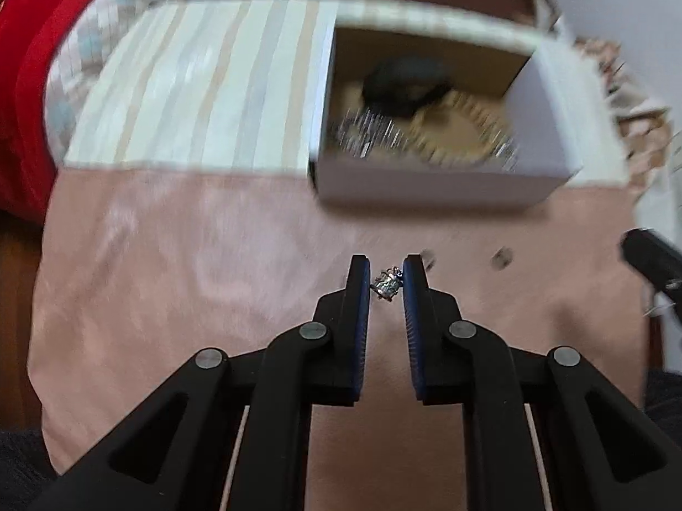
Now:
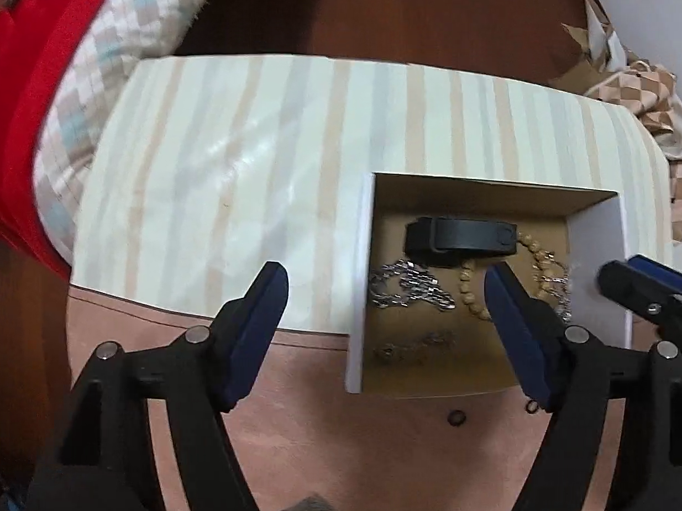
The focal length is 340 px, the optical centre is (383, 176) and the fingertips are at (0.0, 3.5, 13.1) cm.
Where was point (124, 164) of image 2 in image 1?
[132, 65]
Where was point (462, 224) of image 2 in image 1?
[405, 61]
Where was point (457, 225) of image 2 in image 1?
[401, 62]
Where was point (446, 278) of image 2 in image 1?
[398, 126]
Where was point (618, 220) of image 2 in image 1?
[539, 79]
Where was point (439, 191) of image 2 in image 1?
[387, 53]
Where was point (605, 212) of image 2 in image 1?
[529, 74]
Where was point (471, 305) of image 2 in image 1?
[421, 151]
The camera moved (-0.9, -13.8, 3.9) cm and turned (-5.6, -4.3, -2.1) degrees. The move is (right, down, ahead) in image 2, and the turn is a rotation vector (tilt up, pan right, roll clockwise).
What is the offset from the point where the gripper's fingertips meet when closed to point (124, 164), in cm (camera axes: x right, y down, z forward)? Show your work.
Same point in image 1: (132, 65)
Lens distortion: too large to triangulate
Depth ≈ 23.0 cm
Right of the camera ≈ -22.3 cm
Down from the camera ≈ -1.0 cm
From the fingertips = (right, down, depth) - fingertips = (-22.3, -1.0, 23.0) - (0.0, 3.5, 13.1) = (-22.3, -4.5, 9.9) cm
Between the fingers? no
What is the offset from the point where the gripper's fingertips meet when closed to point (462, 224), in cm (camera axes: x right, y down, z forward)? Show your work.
Same point in image 1: (405, 61)
Lens distortion: small
Without the rotation = (405, 61) rotated by (5.6, 4.3, 2.1) degrees = (437, 23)
Disparity in y = 23 - 224 = -201 px
Pixels from centre = 23 - 176 = -153 px
Depth = (focal length · move down - pixels from centre · move ahead) / disparity = (340 · (-13.8) - (-153) · 3.9) / (-201) = (-4692 - (-596.7)) / (-201) = -4095.3 / (-201) = 20.4 cm
Right of the camera ≈ 4.9 cm
Down from the camera ≈ 3.0 cm
From the fingertips = (right, down, depth) - fingertips = (4.9, 3.0, 20.4) - (0.0, 3.5, 13.1) = (4.9, -0.5, 7.3) cm
Between the fingers? no
